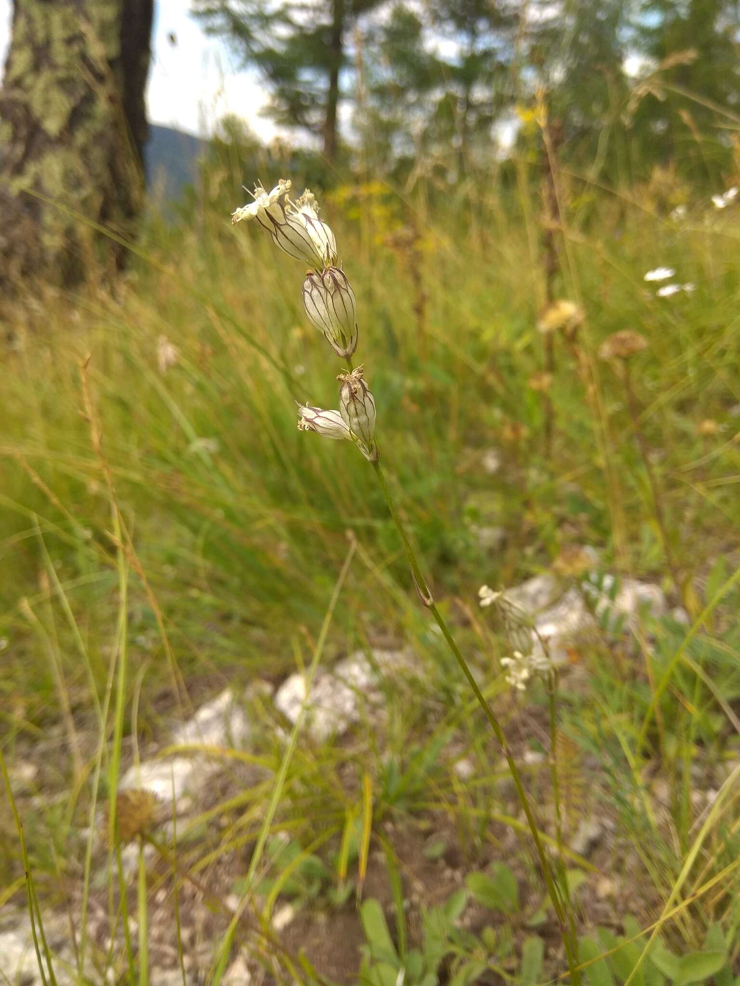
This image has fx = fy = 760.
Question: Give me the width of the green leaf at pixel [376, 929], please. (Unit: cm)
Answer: 1.0 cm.

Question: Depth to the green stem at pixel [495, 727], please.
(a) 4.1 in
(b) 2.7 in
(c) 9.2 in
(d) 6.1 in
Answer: c

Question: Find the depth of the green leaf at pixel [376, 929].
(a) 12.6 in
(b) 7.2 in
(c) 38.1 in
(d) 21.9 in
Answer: a

